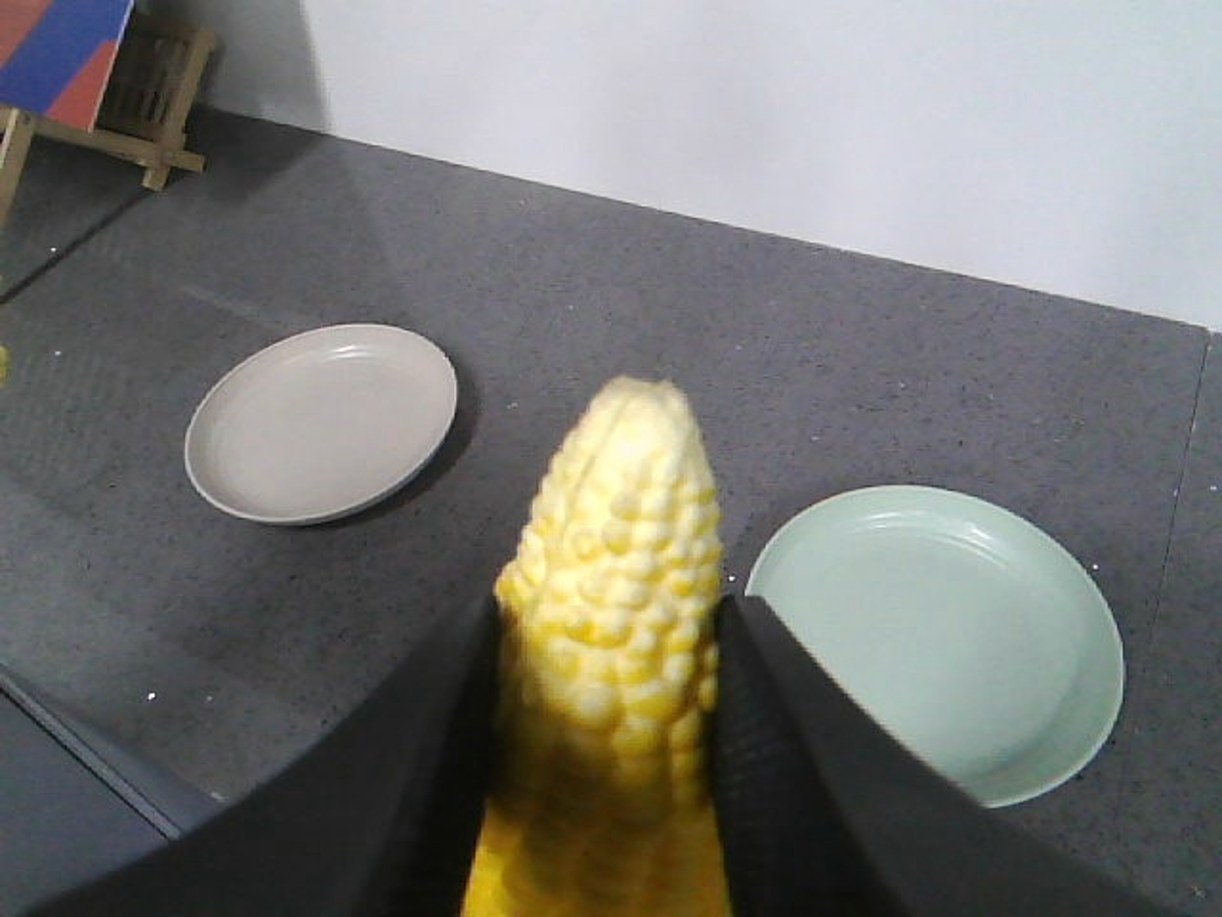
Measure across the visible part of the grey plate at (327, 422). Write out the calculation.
Real size ≈ 19.9 cm
Edge pixels: (191, 479), (452, 371)
Size in the image = √((452 - 191)² + (479 - 371)²) = 282 px
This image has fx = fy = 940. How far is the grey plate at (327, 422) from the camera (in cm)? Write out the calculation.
Depth = focal length · real size / size in the image = 940 · 19.9 / 282 = 66.3 cm
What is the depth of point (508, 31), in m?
0.82
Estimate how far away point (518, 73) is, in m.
0.85
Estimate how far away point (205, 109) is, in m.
1.07
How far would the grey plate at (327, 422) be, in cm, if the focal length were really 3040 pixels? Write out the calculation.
Depth = focal length · real size / size in the image = 3040 · 19.9 / 282 = 214.5 cm
